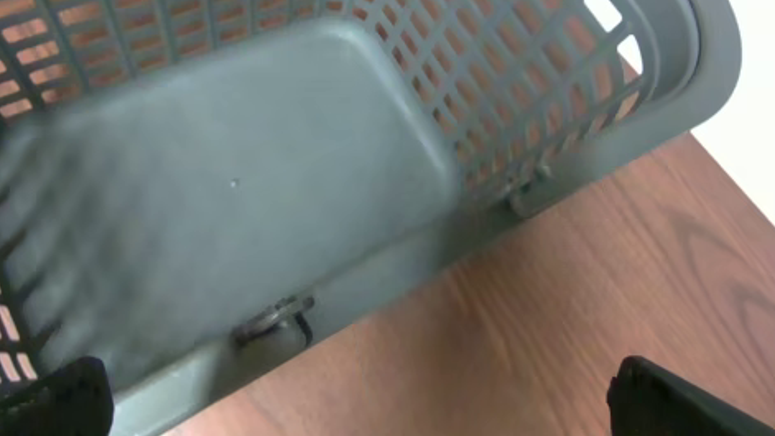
I need the approach-axis distance from the fingertips to the grey lattice basket at x=682, y=51.
A. 76.0 cm
B. 18.0 cm
C. 37.0 cm
B
Is moving up or moving down in the wrist cam view what aims the gripper at the grey lattice basket at x=682, y=51?
A. down
B. up
B
How far is the grey lattice basket at x=682, y=51 displaced sideways from the gripper fingers?
A. 15.1 cm left
B. 15.1 cm right
B
